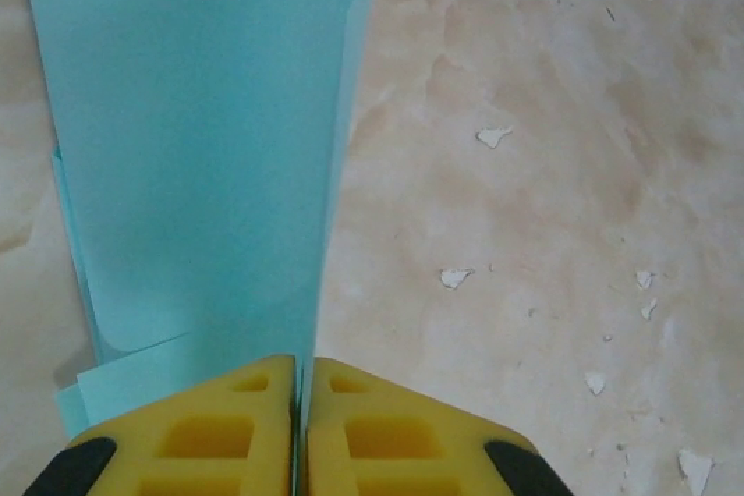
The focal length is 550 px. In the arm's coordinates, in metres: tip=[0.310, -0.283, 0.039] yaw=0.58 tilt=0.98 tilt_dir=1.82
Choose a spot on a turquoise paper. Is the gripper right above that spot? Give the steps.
Turquoise paper: at (201, 34)
Where the gripper would land: (248, 395)
Gap right in the image ≈ -0.019 m
Gap up in the image ≈ 0.084 m
Image right, in the arm's axes = (cos(yaw), sin(yaw)) = (cos(0.58), sin(0.58)) = (0.836, 0.548)
Image up, in the arm's axes = (-sin(yaw), cos(yaw)) = (-0.548, 0.836)
Move = gap right × image right + gap up × image up = -0.019 × (0.836, 0.548) + 0.084 × (-0.548, 0.836) = (-0.062, 0.060) m
New position = tip + move = (0.310, -0.283) + (-0.062, 0.060) = (0.248, -0.223) m
Length of the move = √((-0.062)² + 0.060²) = 0.086 m
Lined up (within 0.02 m)? 0.086 ≥ 0.02, so no
